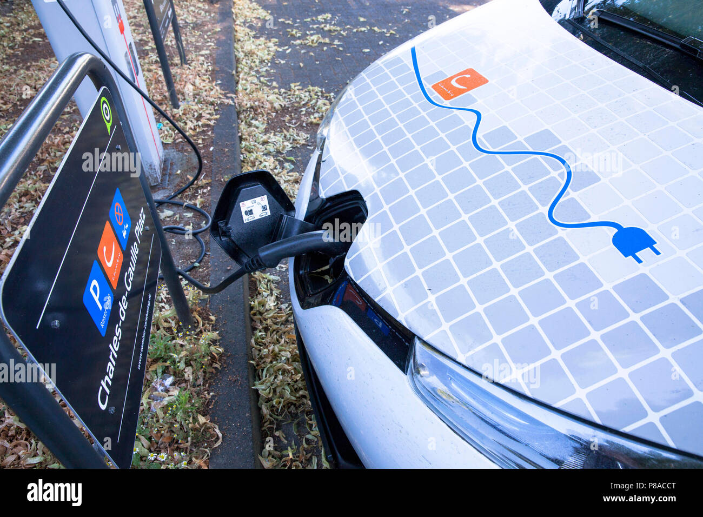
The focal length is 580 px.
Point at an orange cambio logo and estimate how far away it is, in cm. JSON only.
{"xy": [110, 254], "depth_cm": 90.3}
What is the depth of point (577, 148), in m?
0.98
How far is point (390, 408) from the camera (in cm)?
87.7
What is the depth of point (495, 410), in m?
0.81
